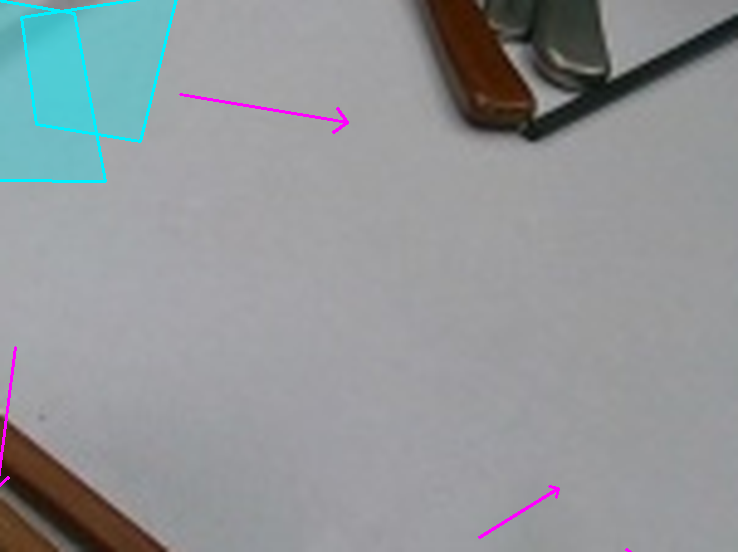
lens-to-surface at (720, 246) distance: 22.8 cm
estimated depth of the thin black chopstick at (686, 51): 28.5 cm
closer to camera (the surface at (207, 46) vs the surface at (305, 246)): the surface at (305, 246)
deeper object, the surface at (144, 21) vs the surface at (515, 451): the surface at (144, 21)
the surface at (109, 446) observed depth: 15.8 cm
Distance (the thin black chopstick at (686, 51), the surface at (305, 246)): 13.1 cm
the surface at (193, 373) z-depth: 17.3 cm
